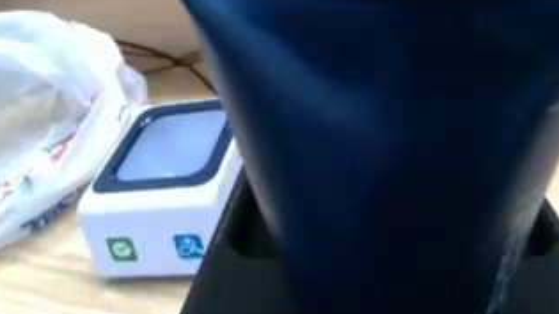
| point [25, 190] distance to camera | 436 mm. |
| point [173, 22] vs point [118, 167] depth delta | 330 mm. |
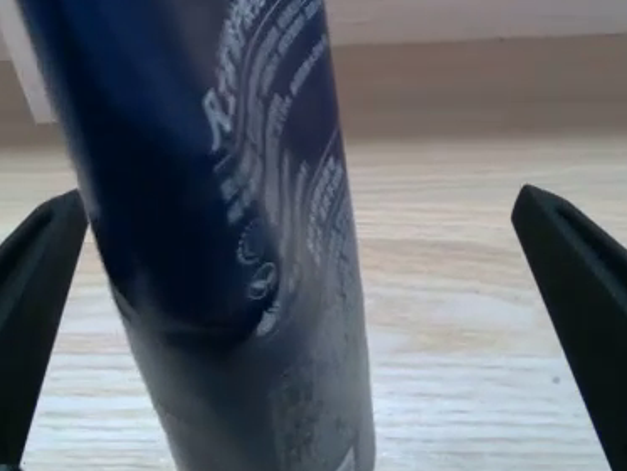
| point [395, 253] distance to camera | 263 mm. |
| point [617, 135] vs point [481, 328] depth delta | 89 mm. |
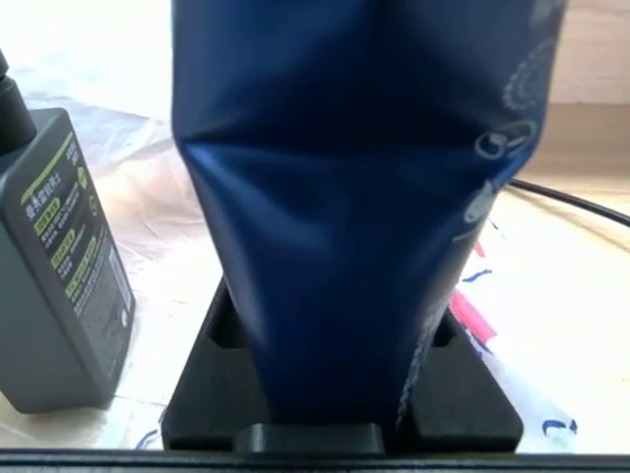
| the grey bottle located at [12, 250] distance to camera | 107 mm. |
| point [209, 271] vs the pouch located at [353, 197] depth delta | 167 mm. |
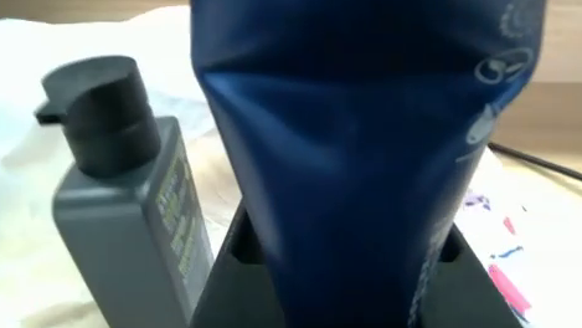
| the blue tube located at [366, 121] distance to camera | 46 mm. |
